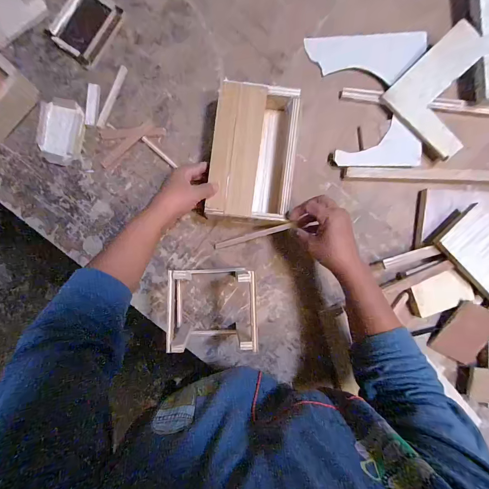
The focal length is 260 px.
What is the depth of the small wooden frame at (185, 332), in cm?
44.4
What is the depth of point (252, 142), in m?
0.43
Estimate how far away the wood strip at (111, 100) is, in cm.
48.2
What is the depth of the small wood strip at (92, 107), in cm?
47.9
